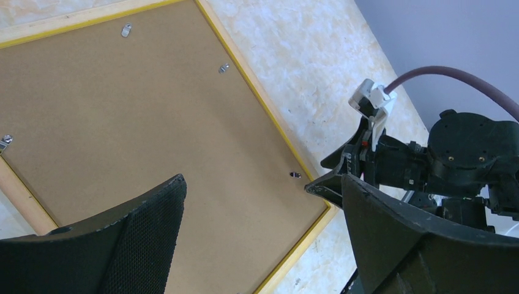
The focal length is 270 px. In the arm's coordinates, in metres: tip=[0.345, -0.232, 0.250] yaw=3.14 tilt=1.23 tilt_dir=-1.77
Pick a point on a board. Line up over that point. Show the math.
Board: pixel (125, 113)
Going straight down, the gripper lands at: (179, 209)
Gap right in the image ≈ -0.080 m
Gap up in the image ≈ 0.115 m
Image right, in the arm's axes = (cos(yaw), sin(yaw)) = (cos(3.14), sin(3.14)) = (-1.000, 0.002)
Image up, in the arm's axes = (-sin(yaw), cos(yaw)) = (-0.002, -1.000)
Move = gap right · image right + gap up · image up = -0.080 · (-1.000, 0.002) + 0.115 · (-0.002, -1.000) = (0.080, -0.115) m
Goal = tip + move = (0.345, -0.232) + (0.080, -0.115) = (0.425, -0.347) m
Distance to move = √(0.080² + (-0.115)²) = 0.140 m
Already lined up (within 0.02 m)? 0.140 ≥ 0.02, so no
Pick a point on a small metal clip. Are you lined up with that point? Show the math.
Small metal clip: pixel (126, 27)
Going straight down, the gripper lands at: (179, 209)
Gap right in the image ≈ -0.096 m
Gap up in the image ≈ 0.238 m
Image right, in the arm's axes = (cos(yaw), sin(yaw)) = (cos(3.14), sin(3.14)) = (-1.000, 0.002)
Image up, in the arm's axes = (-sin(yaw), cos(yaw)) = (-0.002, -1.000)
Move = gap right · image right + gap up · image up = -0.096 · (-1.000, 0.002) + 0.238 · (-0.002, -1.000) = (0.096, -0.238) m
Goal = tip + move = (0.345, -0.232) + (0.096, -0.238) = (0.441, -0.470) m
Distance to move = √(0.096² + (-0.238)²) = 0.257 m
Lined up (within 0.02 m)? 0.257 ≥ 0.02, so no
